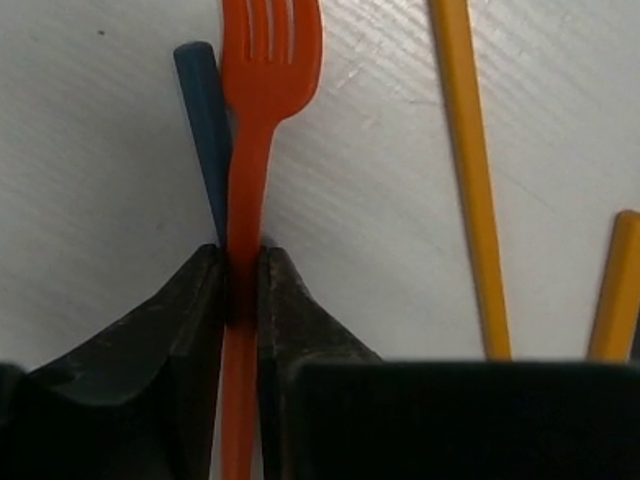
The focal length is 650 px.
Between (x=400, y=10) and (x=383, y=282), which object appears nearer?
(x=400, y=10)

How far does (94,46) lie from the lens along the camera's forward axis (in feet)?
0.428

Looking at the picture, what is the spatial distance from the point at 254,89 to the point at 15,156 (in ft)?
0.181

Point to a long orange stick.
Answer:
[454,67]

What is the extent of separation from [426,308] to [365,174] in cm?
3.7

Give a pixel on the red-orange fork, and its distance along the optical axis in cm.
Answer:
(264, 0), 13.1 cm

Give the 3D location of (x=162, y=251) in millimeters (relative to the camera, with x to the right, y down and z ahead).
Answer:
(-37, 3, 148)

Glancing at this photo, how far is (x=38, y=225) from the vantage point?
14.2 centimetres

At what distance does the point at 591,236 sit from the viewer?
160 millimetres

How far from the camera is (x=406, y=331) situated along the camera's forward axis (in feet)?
0.532

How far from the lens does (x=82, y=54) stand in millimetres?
131

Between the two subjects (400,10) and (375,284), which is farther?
(375,284)

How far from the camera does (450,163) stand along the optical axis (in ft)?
0.489

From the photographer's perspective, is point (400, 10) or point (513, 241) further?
point (513, 241)

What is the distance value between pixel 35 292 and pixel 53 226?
0.056ft

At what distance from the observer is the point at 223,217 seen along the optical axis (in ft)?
0.479

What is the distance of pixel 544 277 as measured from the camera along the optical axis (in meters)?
0.162

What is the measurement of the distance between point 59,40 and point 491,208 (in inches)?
4.06

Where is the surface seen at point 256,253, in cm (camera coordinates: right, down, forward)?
(-1.5, 0.3, 14.7)
